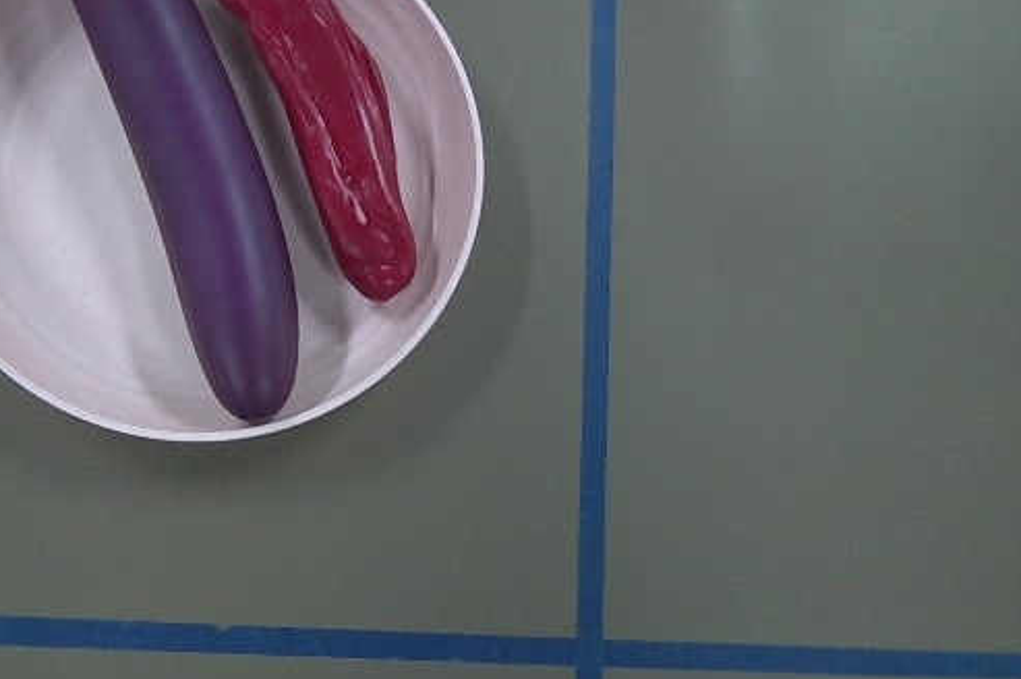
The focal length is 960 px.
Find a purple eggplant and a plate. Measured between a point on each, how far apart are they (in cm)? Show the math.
Purple eggplant: at (156, 54), depth ≈ 31.7 cm
Plate: at (32, 220), depth ≈ 35.0 cm
Gap in the image plane ≈ 7.4 cm
Depth gap = 35.0 − 31.7 = 3.3 cm
Distance = √(gap in the image plane² + depth gap²) = √(7.4² + 3.3²) = 8.1 cm
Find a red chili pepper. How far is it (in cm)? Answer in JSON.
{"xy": [322, 67], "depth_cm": 33.6}
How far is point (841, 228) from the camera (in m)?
0.39
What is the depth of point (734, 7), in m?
0.40
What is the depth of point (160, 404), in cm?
33.8
